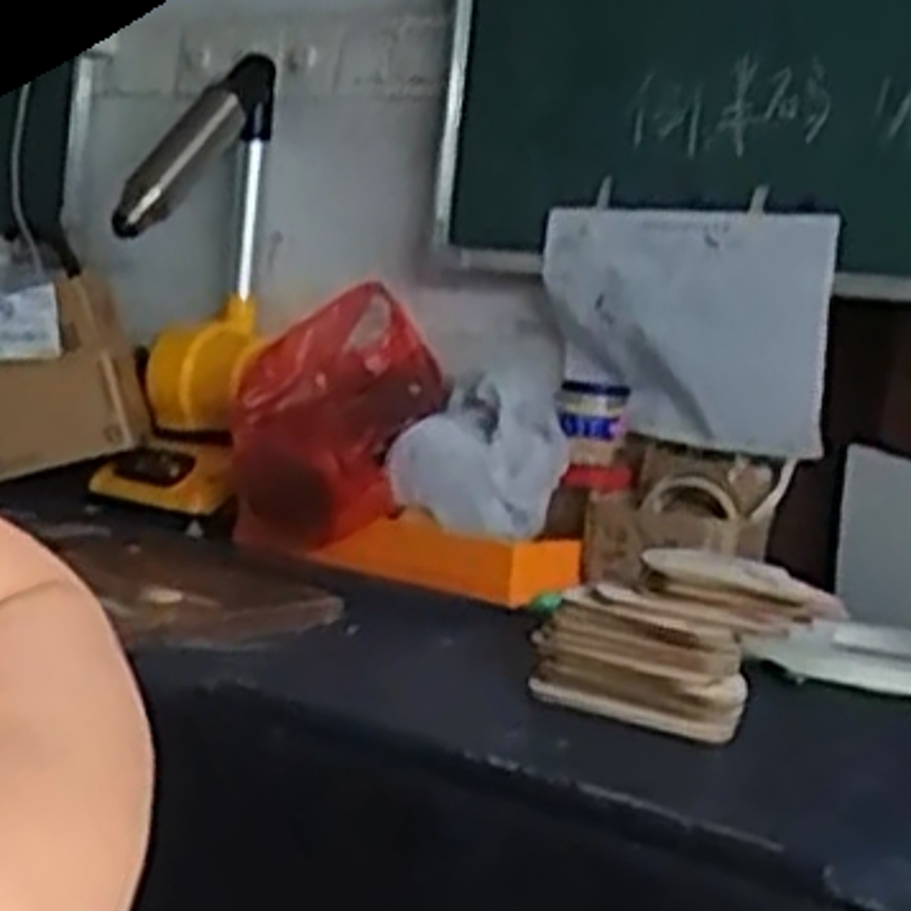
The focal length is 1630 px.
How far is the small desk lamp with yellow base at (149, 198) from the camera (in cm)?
173.5
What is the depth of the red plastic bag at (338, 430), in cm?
156.2
